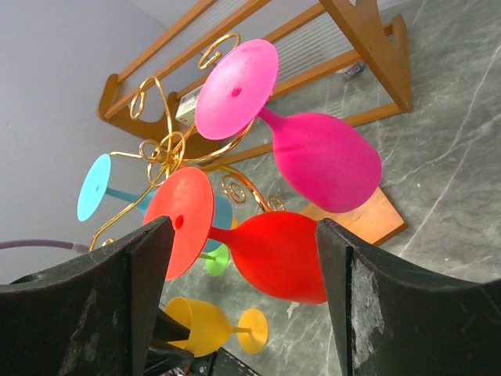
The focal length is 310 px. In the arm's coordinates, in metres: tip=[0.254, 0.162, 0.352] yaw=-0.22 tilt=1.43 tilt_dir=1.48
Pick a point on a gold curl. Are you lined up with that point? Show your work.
Gold curl: at (202, 66)
Going straight down, the gripper lands at: (445, 297)
Gap right in the picture ≈ -0.074 m
Gap up in the picture ≈ 0.177 m
Picture right, in the arm's axes = (cos(yaw), sin(yaw)) = (cos(-0.22), sin(-0.22)) = (0.976, -0.218)
Picture up, in the arm's axes = (-sin(yaw), cos(yaw)) = (0.218, 0.976)
Move = gap right × picture right + gap up × picture up = -0.074 × (0.976, -0.218) + 0.177 × (0.218, 0.976) = (-0.034, 0.189) m
Target = tip + move = (0.254, 0.162) + (-0.034, 0.189) = (0.220, 0.351) m
Distance to move = √((-0.034)² + 0.189²) = 0.192 m
Lined up (within 0.02 m)? 0.192 ≥ 0.02, so no
